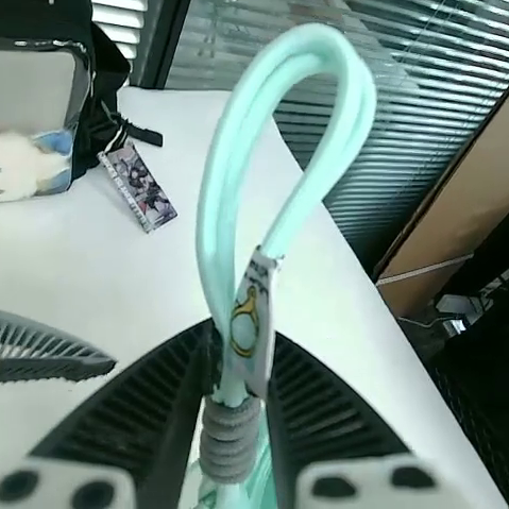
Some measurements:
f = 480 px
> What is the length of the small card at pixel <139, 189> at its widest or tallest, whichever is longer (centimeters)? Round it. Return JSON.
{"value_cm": 10}
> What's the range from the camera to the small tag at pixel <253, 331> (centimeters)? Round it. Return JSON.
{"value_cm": 12}
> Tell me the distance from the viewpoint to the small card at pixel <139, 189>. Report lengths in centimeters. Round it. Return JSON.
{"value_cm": 52}
